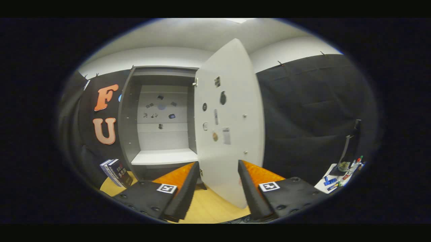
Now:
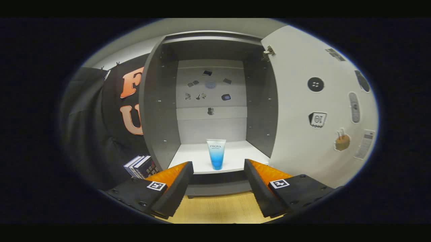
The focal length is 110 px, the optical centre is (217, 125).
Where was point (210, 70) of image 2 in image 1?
[162, 95]
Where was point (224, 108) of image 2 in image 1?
[170, 124]
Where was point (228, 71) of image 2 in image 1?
[175, 96]
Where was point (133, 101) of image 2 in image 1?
[105, 114]
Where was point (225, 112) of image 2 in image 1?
[171, 127]
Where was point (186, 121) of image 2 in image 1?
[143, 133]
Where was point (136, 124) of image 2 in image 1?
[106, 135]
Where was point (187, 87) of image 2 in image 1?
[145, 108]
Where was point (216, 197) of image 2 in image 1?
hidden
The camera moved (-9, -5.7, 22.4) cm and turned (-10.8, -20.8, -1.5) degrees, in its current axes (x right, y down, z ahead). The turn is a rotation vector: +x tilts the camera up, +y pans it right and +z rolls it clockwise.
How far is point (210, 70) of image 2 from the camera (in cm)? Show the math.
Same point in image 1: (162, 95)
Lens distortion: too large to triangulate
Estimated depth ≈ 52.8 cm
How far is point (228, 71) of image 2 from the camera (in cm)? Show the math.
Same point in image 1: (175, 96)
Lens distortion: too large to triangulate
Estimated depth ≈ 53.7 cm
